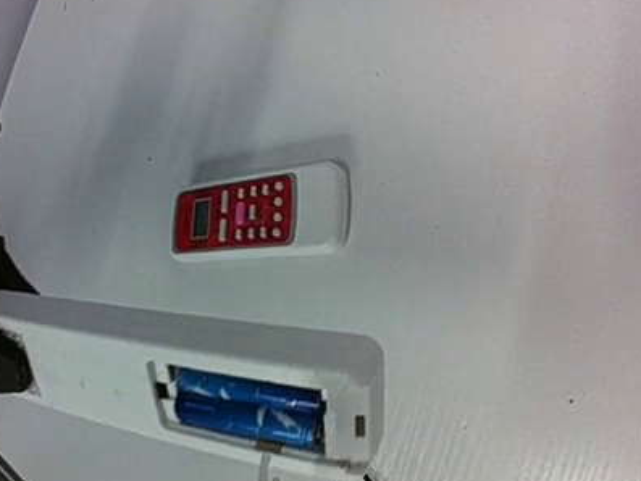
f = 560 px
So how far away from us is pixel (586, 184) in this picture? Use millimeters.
261 millimeters.
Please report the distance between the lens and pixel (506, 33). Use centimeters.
29.6 centimeters.
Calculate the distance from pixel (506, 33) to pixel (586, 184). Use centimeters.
10.1 centimeters.
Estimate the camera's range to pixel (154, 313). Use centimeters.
15.3 centimeters.
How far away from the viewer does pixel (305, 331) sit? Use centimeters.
14.0 centimeters.
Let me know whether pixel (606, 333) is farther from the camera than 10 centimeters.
Yep.
